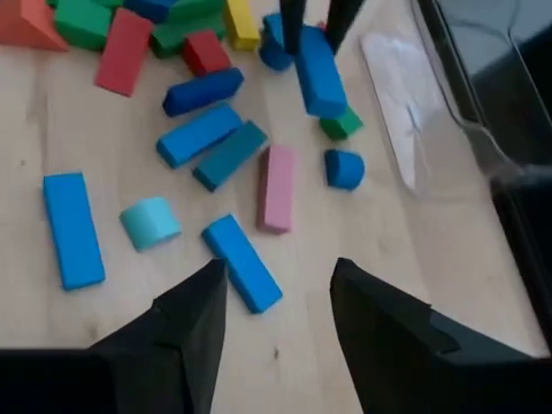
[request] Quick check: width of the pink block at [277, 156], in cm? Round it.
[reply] 3 cm
